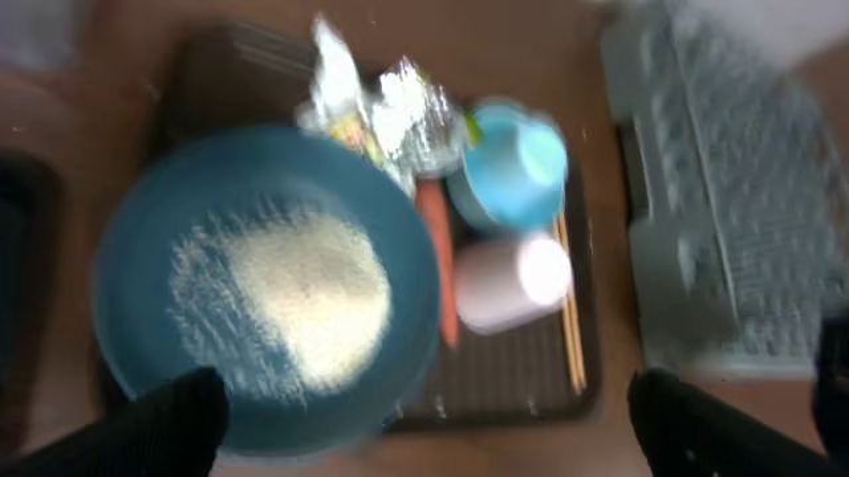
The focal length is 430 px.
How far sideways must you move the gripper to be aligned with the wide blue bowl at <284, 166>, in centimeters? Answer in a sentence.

The left-right offset of the wide blue bowl at <284, 166> with respect to the end effector is 10.3 centimeters left.

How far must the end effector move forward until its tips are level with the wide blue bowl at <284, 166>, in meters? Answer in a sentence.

Only counting the approach direction, the wide blue bowl at <284, 166> is forward of the fingertip plane by 0.230 meters.

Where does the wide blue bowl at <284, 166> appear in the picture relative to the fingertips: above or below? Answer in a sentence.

In the picture, the wide blue bowl at <284, 166> is above the fingertips.

